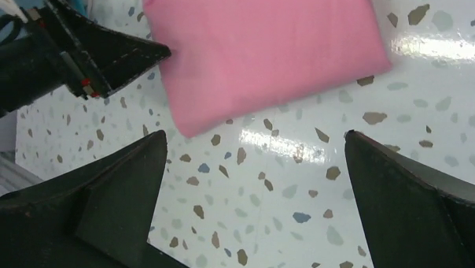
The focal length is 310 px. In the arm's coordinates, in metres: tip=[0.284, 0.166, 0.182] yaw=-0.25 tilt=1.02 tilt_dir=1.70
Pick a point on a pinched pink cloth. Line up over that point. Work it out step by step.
Pinched pink cloth: pixel (257, 2)
Going straight down, the gripper lands at: (348, 126)
Offset right in the picture ~ -0.081 m
Offset up in the picture ~ 0.123 m
Picture right, in the arm's axes = (cos(yaw), sin(yaw)) = (cos(-0.25), sin(-0.25)) = (0.969, -0.247)
Picture up, in the arm's axes = (-sin(yaw), cos(yaw)) = (0.247, 0.969)
Move = offset right * picture right + offset up * picture up = -0.081 * (0.969, -0.247) + 0.123 * (0.247, 0.969) = (-0.048, 0.139) m
Goal = tip + move = (0.284, 0.166) + (-0.048, 0.139) = (0.236, 0.305) m
Distance to move = sqrt((-0.048)**2 + 0.139**2) = 0.147 m
Lined up before moving (within 0.02 m)? 0.147 >= 0.02, so no
